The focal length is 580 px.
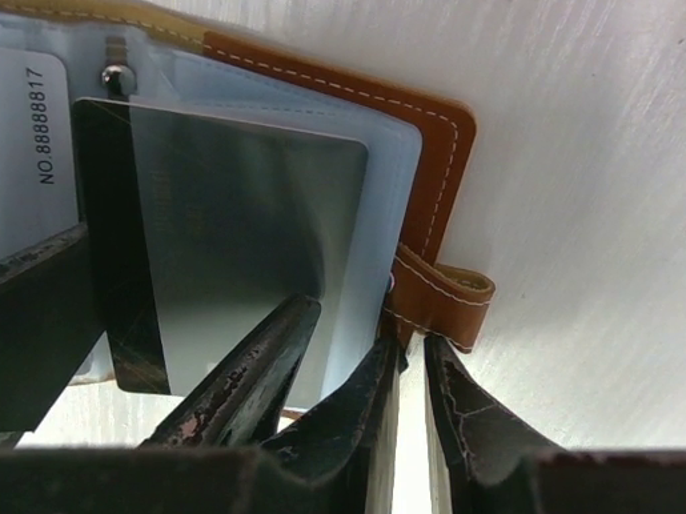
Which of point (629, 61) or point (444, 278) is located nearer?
point (629, 61)

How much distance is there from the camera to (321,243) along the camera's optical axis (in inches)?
5.10

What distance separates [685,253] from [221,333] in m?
0.109

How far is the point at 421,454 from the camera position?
0.555 feet

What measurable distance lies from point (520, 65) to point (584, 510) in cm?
9.6

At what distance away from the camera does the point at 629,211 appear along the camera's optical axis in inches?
4.58

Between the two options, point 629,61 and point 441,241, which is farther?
point 441,241

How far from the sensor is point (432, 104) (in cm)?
11.7

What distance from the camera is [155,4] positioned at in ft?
0.405

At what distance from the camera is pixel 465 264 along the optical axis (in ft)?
0.437

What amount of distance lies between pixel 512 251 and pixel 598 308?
1.00 inches

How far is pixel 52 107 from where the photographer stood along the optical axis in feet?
0.406

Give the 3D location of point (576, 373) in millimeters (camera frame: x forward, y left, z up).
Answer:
(140, -60, -30)

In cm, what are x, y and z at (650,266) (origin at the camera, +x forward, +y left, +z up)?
(12.1, -6.9, -0.2)

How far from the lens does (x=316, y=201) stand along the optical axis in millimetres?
124

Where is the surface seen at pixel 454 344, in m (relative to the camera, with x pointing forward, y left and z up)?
(0.139, -0.028, -0.022)

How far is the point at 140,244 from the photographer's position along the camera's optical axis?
13.2cm

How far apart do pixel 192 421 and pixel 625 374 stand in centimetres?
10.3

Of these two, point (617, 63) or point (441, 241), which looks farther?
point (441, 241)

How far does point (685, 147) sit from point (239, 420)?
3.95 inches

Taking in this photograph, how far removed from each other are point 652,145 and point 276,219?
0.079 meters
